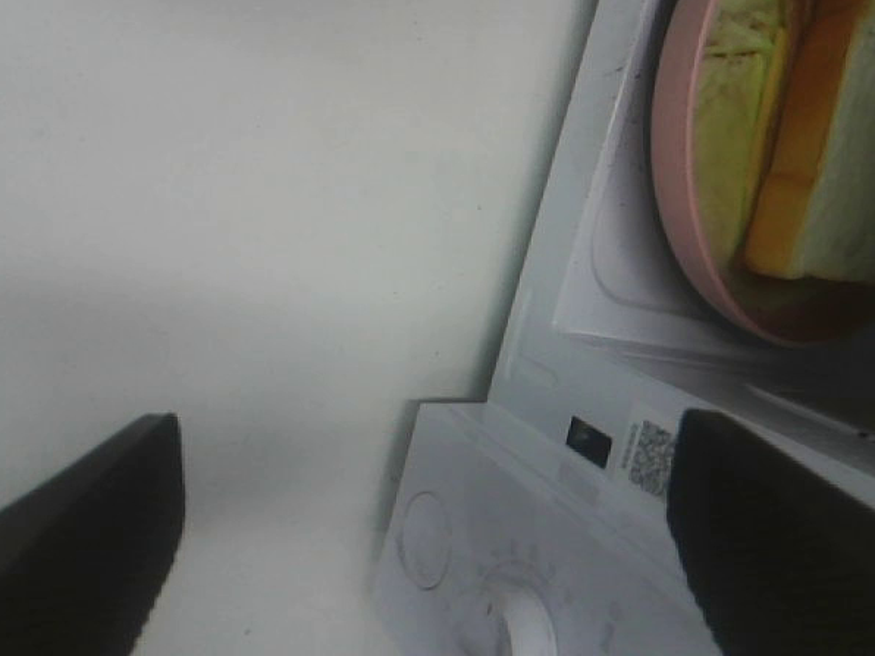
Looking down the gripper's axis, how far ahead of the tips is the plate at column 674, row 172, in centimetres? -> roughly 17.1 centimetres
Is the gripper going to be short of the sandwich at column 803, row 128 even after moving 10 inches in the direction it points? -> nope
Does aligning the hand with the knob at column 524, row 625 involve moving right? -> yep
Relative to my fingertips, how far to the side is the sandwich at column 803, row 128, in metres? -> right by 0.148 metres
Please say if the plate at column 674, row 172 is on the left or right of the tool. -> right
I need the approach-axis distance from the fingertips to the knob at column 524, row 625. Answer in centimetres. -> roughly 7.3 centimetres
